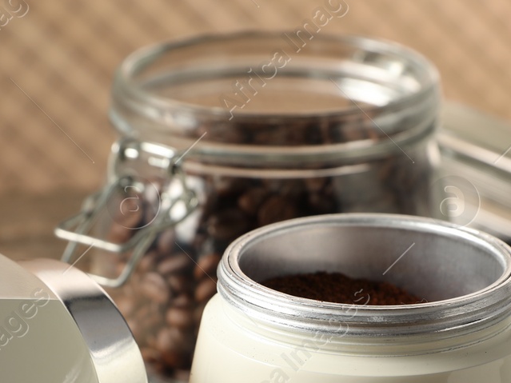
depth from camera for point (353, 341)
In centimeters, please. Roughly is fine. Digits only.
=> 37
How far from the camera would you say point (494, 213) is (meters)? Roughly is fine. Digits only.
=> 0.58
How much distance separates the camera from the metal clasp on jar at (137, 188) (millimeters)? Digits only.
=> 486
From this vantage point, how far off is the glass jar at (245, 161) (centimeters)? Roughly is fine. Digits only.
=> 47
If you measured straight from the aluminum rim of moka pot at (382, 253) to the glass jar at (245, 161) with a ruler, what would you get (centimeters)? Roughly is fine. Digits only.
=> 7
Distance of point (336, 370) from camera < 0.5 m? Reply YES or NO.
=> YES
